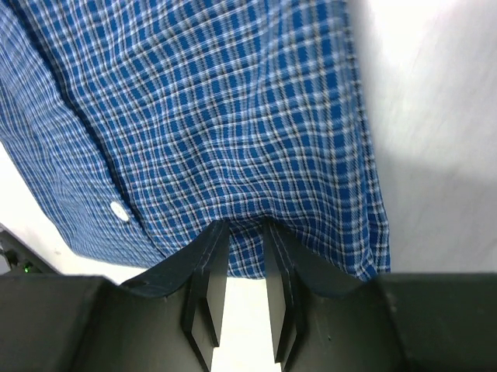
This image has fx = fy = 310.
(1) On which side of the white button at pixel 119,211, right or left as the camera sees it, should a brace go so it doesn't tip when the gripper pulls it sideways?
Solution: Right.
(2) To tow the white button at pixel 119,211 toward the nearer side edge of the picture, do you pull it left?
Solution: Yes.
